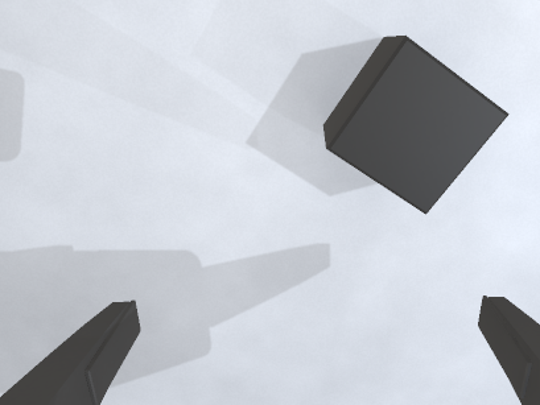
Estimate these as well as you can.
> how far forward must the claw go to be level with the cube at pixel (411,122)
Estimated 2.0 centimeters.
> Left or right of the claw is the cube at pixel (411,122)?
Hmm, right.
